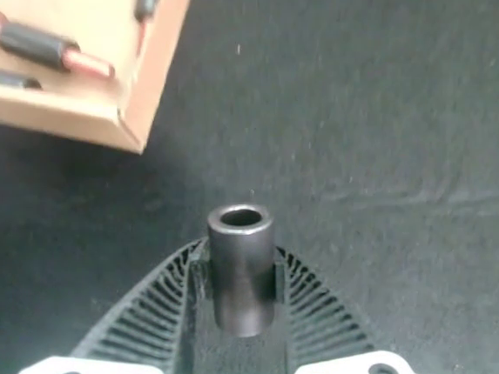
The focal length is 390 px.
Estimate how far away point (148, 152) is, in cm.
21.1
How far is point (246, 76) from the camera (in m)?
0.222
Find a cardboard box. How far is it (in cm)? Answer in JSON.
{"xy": [77, 107], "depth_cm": 16.3}
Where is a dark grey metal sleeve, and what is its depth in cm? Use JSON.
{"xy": [239, 229], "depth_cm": 10.6}
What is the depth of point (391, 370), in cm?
7.9
